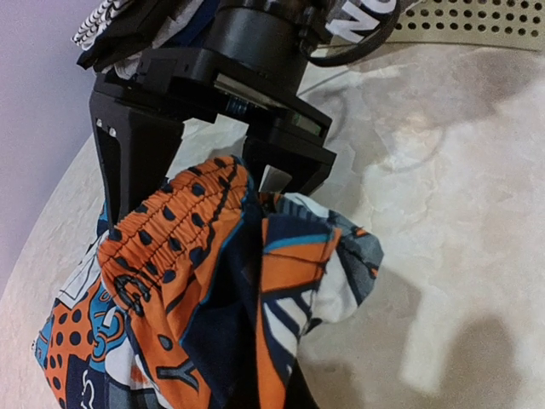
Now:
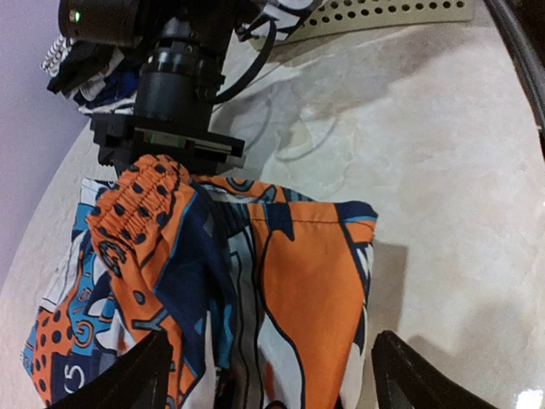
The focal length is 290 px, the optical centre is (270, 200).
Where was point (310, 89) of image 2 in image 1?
[383, 100]
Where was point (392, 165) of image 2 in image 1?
[474, 200]
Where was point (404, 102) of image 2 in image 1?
[484, 132]
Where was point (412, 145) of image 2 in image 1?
[493, 181]
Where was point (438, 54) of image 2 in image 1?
[512, 84]
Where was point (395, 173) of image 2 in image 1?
[478, 209]
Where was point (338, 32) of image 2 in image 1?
[408, 42]
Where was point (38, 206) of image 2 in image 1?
[57, 187]
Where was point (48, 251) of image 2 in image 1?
[68, 240]
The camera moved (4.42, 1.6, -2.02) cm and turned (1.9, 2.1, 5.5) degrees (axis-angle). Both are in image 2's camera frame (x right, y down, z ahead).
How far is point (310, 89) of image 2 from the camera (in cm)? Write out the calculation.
Match in image 1: (383, 100)
Lens distortion: too large to triangulate
Depth ≈ 25.4 cm
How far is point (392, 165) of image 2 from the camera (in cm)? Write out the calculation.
Match in image 1: (474, 200)
Lens distortion: too large to triangulate
Depth ≈ 17.8 cm
